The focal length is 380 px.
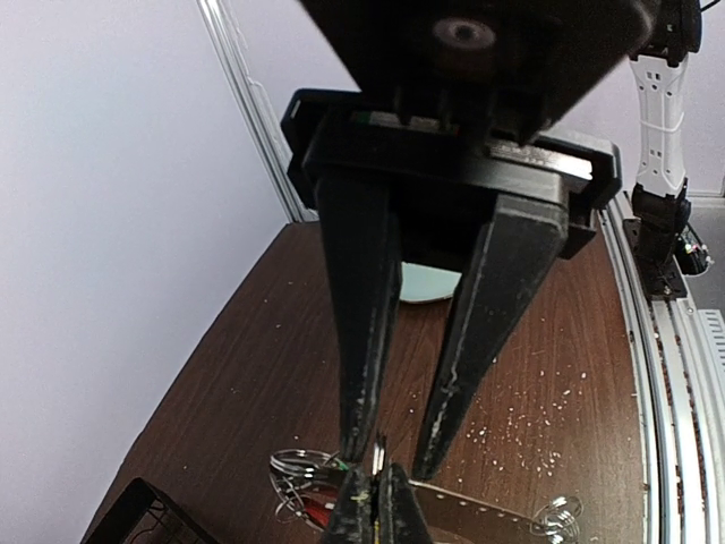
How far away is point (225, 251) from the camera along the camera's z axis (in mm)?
738

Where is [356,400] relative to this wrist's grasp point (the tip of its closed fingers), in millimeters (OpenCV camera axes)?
(-5, -21, 4)

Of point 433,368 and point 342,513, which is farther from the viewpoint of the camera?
point 433,368

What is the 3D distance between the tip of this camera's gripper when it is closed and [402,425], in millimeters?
359

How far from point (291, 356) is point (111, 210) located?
37.2cm

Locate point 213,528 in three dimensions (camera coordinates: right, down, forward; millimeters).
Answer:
(-197, 302, 374)

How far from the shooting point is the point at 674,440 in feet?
0.99

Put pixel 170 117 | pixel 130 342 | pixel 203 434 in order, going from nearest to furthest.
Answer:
pixel 203 434, pixel 130 342, pixel 170 117

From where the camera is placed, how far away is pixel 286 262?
778 mm

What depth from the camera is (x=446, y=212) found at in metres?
0.11

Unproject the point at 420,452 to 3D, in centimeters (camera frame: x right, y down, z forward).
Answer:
(1.3, 4.7, 9.7)

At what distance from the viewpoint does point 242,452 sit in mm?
453

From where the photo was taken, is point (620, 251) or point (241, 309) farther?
point (241, 309)

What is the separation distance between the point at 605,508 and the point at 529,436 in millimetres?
119

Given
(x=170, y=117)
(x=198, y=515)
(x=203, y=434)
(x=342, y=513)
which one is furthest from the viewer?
(x=170, y=117)

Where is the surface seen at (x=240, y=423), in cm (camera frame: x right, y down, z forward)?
(-18.8, 19.8, 49.3)

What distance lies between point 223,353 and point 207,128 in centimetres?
44.3

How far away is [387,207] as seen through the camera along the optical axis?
98 mm

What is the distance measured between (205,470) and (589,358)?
52.5cm

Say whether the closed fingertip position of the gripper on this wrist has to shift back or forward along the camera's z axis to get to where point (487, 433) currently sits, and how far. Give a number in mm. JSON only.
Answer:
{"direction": "forward", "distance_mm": 298}

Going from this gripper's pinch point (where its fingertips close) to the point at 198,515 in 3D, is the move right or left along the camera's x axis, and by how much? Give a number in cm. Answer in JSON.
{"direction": "left", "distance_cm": 22.4}

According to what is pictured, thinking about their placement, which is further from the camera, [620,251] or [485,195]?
[620,251]

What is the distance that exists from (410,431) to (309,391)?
158mm

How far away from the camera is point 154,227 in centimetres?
57.3

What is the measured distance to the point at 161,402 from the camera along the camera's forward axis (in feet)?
1.84

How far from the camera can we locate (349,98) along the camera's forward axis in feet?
0.34

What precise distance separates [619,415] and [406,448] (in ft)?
0.82
